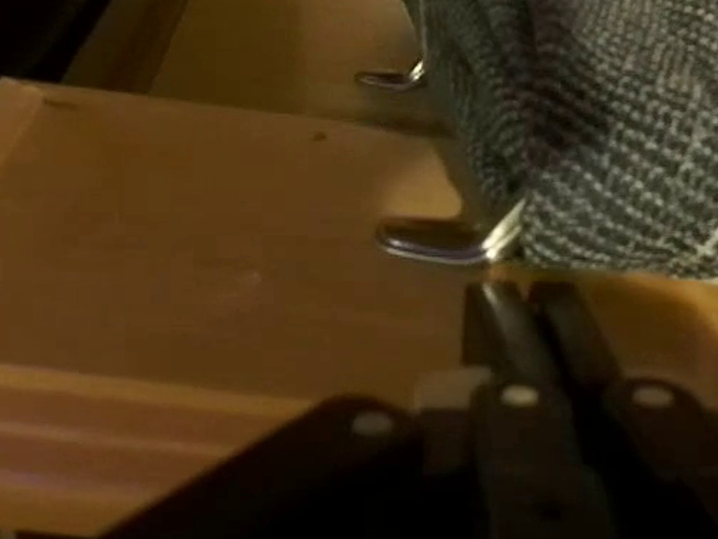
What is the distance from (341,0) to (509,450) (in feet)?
1.380

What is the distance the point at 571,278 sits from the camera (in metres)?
0.197

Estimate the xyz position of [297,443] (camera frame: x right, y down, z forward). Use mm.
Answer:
(-7, 19, 117)

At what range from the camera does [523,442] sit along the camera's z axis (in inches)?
4.65

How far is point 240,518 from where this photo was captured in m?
0.103

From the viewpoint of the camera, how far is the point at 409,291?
19.4 centimetres

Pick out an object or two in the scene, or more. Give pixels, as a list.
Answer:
- grey towel [645,40]

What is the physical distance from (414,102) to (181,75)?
3.69 inches

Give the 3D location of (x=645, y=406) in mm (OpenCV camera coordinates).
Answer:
(35, 17, 128)

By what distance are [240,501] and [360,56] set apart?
36.8 cm

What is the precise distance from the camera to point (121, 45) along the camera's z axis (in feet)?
1.413

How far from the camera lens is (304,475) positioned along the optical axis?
11.1 centimetres

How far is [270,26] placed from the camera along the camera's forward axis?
0.467 meters

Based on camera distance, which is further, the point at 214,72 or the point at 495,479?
the point at 214,72

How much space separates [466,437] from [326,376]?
55 millimetres

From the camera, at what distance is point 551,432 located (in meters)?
0.122
